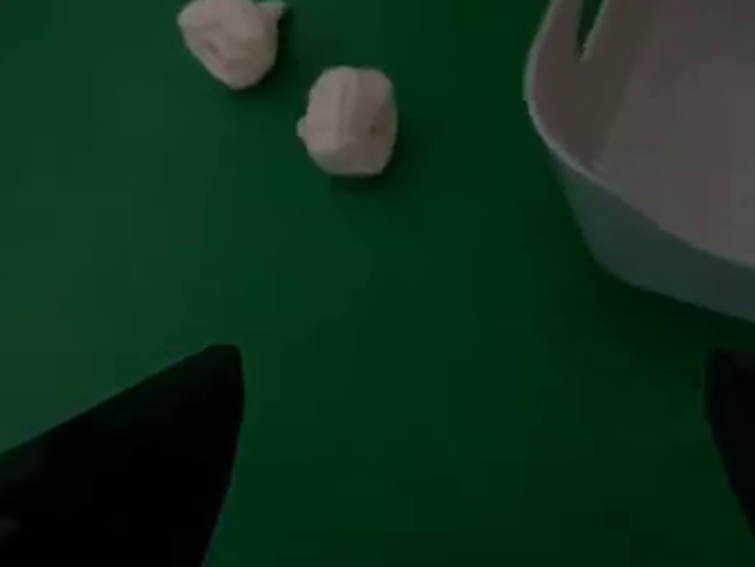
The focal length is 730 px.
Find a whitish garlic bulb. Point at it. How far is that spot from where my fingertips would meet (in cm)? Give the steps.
Where the fingertips would meet: pixel (486, 386), depth ≈ 11.0 cm
Whitish garlic bulb: pixel (227, 25), depth ≈ 25.9 cm
Ahead = object depth - fingertip depth = 25.9 - 11.0 = 14.9 cm
Right of the fingertips ≈ -7.9 cm
Down from the fingertips ≈ -10.2 cm
Straight-line distance = √(ahead² + right² + down²) = √(14.9² + (-7.9)² + (-10.2)²) = 19.7 cm
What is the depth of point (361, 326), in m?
0.240
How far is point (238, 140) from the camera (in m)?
0.276
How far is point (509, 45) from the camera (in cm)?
26.1
